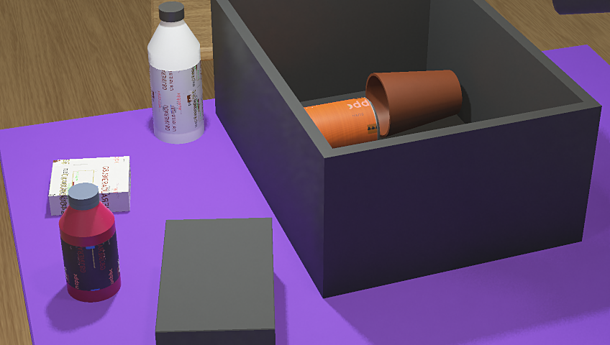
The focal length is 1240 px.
Looking through the camera, the box located at column 96, row 172 is about 142 cm away.
For the spot at column 362, row 243 versus the bottle located at column 175, row 78, closer to the camera is the spot at column 362, row 243.
From where the picture was taken, the cup located at column 413, row 98 is about 149 cm away.
The camera depth at the spot at column 566, row 121 is 125 cm.
The vector from the box located at column 96, row 172 to the cup located at column 413, row 98 has a length of 39 cm.
The spot at column 437, row 200 has a depth from the camera of 125 cm.
In terms of distance to the camera, between the spot at column 324, row 99 and the spot at column 15, row 108 the larger belongs to the spot at column 15, row 108.
